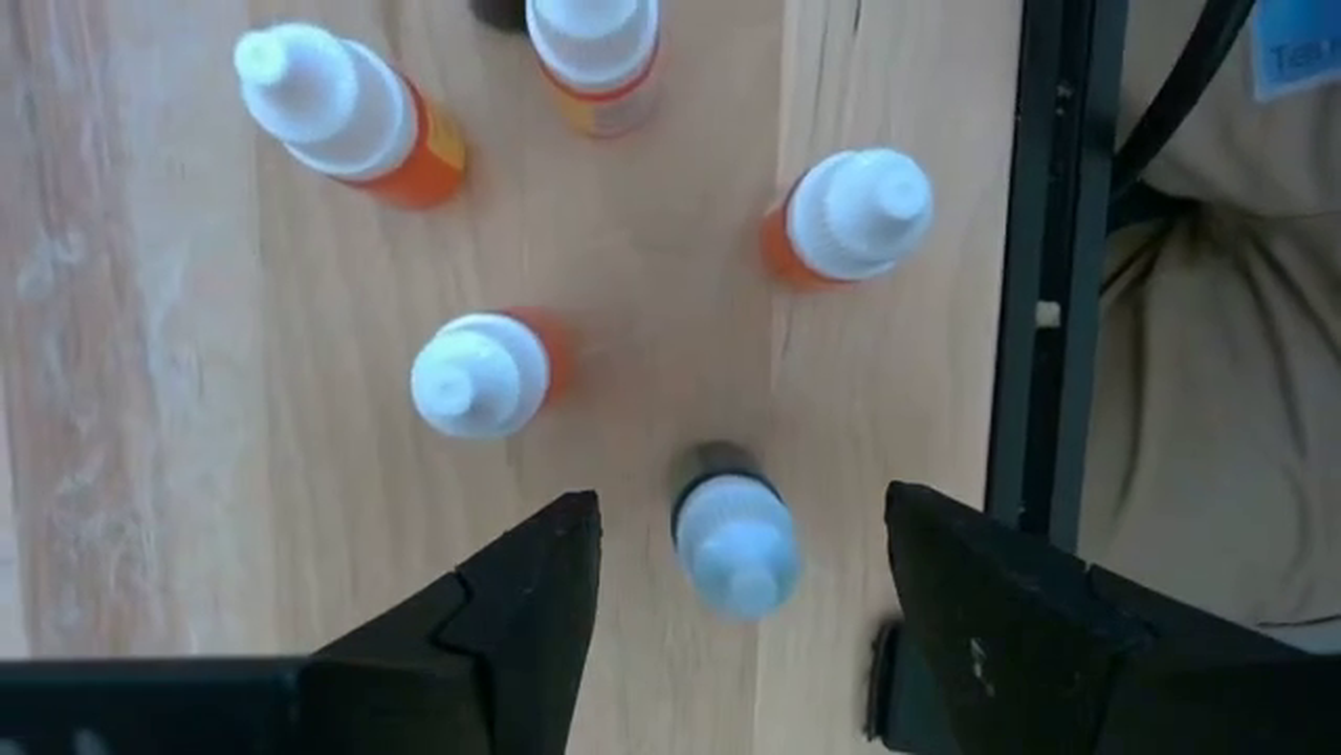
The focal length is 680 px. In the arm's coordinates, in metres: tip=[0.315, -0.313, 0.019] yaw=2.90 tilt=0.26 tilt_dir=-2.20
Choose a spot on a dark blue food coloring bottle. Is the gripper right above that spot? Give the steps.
Dark blue food coloring bottle: at (734, 542)
Going straight down, the gripper lands at: (738, 506)
Offset right in the picture ≈ -0.004 m
Offset up in the picture ≈ 0.000 m
Picture right, in the arm's axes = (cos(yaw), sin(yaw)) = (cos(2.90), sin(2.90)) = (-0.971, 0.239)
Picture up, in the arm's axes = (-sin(yaw), cos(yaw)) = (-0.239, -0.971)
Move = offset right × picture right + offset up × picture up = -0.004 × (-0.971, 0.239) + 0.000 × (-0.239, -0.971) = (0.004, -0.001) m
Goal = tip + move = (0.315, -0.313) + (0.004, -0.001) = (0.319, -0.314) m
Length of the move = √(0.004² + (-0.001)²) = 0.004 m
Lined up (within 0.02 m)? 0.004 < 0.02, so yes
